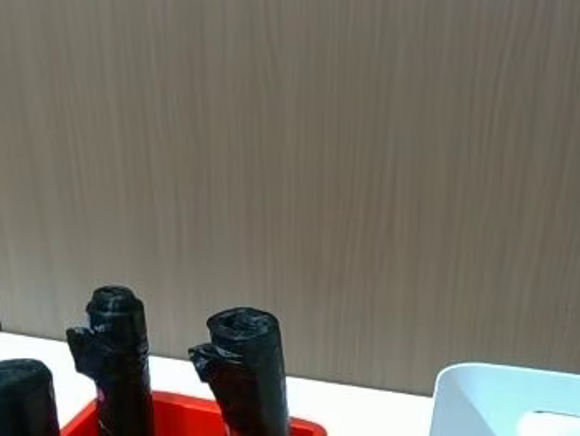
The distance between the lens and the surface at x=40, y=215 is 68 cm.
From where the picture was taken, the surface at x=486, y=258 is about 57 cm away.
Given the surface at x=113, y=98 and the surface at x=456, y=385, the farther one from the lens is the surface at x=113, y=98.
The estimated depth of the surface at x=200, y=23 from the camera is 58 cm.
